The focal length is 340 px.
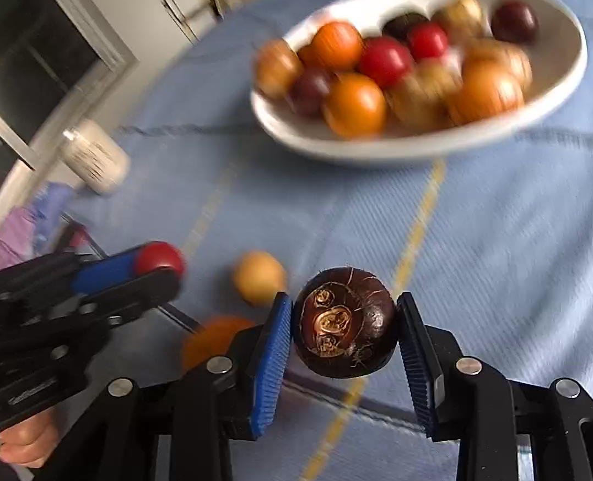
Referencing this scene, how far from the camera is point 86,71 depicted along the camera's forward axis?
1109 mm

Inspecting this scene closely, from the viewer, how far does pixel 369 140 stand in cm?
19.0

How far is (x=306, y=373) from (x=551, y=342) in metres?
0.112

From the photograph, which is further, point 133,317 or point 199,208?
point 199,208

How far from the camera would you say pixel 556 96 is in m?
0.118

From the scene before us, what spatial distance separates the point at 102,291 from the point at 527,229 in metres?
0.201

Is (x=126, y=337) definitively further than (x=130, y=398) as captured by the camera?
Yes

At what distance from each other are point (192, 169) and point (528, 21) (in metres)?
0.309

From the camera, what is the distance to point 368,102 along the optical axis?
0.176 m

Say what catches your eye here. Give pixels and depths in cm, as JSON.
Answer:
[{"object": "small tan fruit", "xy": [259, 277], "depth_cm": 17.3}, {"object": "dark brown fruit", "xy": [345, 321], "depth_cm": 10.7}, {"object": "white can", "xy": [96, 163], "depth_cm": 35.1}]

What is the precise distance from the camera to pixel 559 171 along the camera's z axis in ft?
0.448

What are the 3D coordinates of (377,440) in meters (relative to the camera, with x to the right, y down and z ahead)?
(0.031, 0.086, 0.124)

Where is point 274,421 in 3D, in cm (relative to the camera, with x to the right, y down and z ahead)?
(-1.3, 8.8, 14.9)

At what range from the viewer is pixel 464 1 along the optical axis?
7.16 inches

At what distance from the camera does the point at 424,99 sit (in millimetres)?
160

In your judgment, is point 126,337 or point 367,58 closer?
point 367,58

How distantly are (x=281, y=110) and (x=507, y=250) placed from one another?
0.179 m

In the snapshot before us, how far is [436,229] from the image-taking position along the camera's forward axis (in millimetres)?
160
